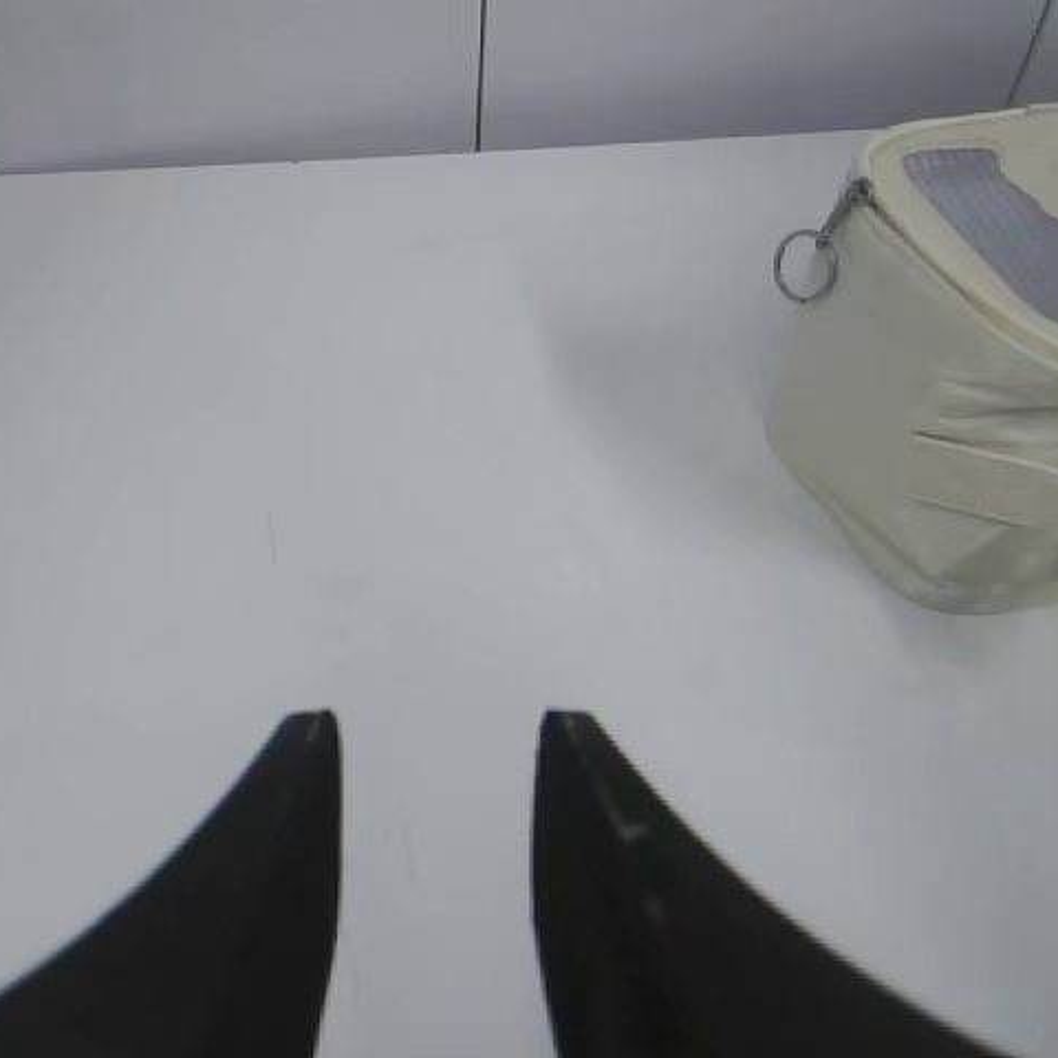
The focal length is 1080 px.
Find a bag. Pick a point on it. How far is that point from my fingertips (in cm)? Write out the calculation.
Where the fingertips would meet: pixel (430, 778), depth ≈ 12.0 cm
Bag: pixel (959, 373), depth ≈ 38.6 cm
Ahead = object depth − fingertip depth = 38.6 − 12.0 = 26.6 cm
Right of the fingertips ≈ 19.2 cm
Down from the fingertips ≈ -7.4 cm
Distance = √(ahead² + right² + down²) = √(26.6² + 19.2² + (-7.4)²) = 33.6 cm
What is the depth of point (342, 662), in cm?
42.8
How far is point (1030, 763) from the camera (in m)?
0.399
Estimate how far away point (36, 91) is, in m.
0.665
